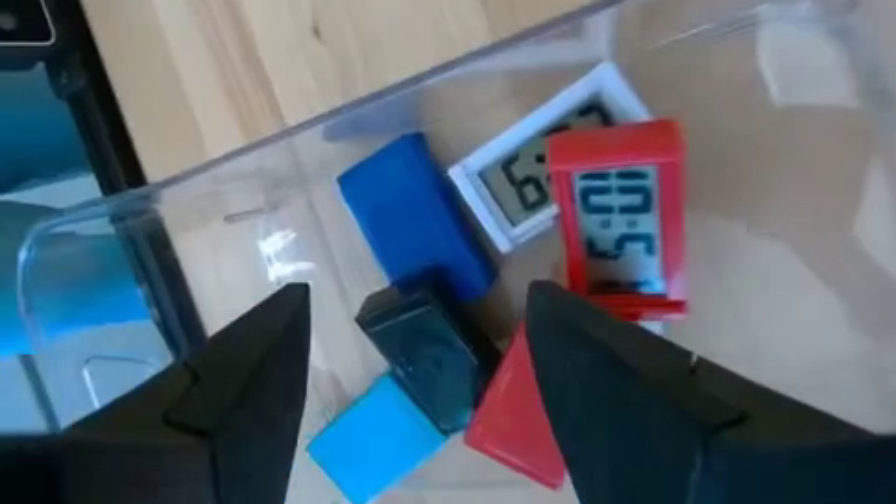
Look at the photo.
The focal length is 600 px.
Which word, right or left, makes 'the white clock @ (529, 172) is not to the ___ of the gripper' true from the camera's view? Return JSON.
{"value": "left"}
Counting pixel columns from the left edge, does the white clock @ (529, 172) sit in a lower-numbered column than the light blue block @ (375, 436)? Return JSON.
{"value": "no"}
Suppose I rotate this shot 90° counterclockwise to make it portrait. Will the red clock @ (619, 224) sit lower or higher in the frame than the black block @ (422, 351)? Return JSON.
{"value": "higher"}
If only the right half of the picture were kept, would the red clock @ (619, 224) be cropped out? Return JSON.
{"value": "no"}
